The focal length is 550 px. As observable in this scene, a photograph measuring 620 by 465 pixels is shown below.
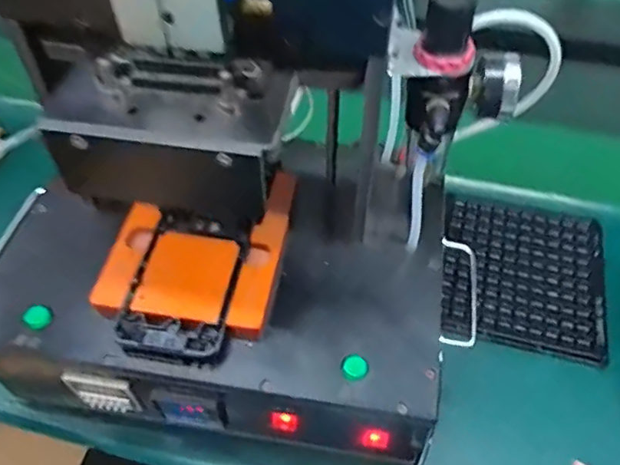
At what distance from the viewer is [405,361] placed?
36.5 cm

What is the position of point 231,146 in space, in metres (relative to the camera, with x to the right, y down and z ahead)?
(-0.040, -0.044, 0.284)

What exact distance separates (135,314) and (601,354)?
15.36 inches

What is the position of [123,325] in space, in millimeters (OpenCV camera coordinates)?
(-123, 62, 368)

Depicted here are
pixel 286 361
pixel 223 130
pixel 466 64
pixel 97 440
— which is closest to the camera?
pixel 223 130

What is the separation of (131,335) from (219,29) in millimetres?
203

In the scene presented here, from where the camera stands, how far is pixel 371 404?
34.8 centimetres

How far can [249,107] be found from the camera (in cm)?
30.1

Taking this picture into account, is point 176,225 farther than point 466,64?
Yes

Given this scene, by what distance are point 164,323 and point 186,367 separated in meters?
0.03

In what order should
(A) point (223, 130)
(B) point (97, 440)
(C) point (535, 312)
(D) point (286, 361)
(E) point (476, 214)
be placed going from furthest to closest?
(E) point (476, 214) > (C) point (535, 312) > (B) point (97, 440) > (D) point (286, 361) > (A) point (223, 130)

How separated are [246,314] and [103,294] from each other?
10.0cm

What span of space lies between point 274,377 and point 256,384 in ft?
0.04

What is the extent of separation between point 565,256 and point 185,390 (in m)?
0.39

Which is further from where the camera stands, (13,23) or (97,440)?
(97,440)

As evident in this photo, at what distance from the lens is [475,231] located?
56.6 centimetres

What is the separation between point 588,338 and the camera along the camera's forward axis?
49.2cm

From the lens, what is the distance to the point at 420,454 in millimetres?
418

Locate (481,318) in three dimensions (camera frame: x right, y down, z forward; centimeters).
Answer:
(15.5, 7.8, 50.1)

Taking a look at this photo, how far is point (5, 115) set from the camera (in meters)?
0.64

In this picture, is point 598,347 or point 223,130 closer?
point 223,130

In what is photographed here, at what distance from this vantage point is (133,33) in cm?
29.1

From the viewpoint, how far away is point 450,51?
323 mm
